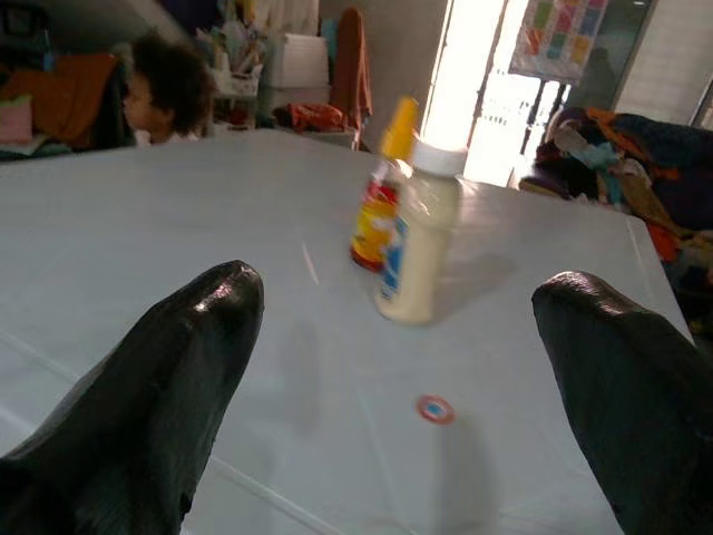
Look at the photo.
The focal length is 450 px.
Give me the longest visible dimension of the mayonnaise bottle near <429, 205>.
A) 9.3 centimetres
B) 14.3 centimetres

B)

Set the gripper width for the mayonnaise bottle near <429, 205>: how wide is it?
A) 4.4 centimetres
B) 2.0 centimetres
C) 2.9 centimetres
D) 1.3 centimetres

A)

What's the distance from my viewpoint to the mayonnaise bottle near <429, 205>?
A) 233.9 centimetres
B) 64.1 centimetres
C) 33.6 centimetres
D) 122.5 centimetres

C)

